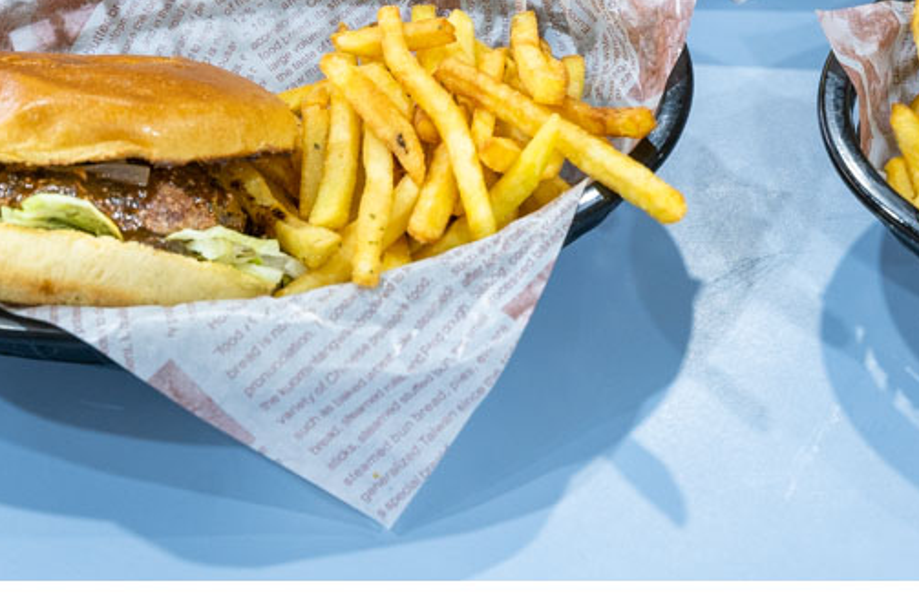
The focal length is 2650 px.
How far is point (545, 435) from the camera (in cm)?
70.5
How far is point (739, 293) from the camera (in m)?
0.75
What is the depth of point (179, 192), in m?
0.70
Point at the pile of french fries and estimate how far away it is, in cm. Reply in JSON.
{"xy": [437, 145], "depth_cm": 73.3}
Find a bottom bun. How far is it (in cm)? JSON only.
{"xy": [48, 263], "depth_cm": 66.6}
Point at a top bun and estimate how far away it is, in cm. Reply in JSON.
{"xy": [83, 112], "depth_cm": 68.9}
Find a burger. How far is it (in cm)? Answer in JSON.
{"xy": [81, 181], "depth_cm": 69.2}
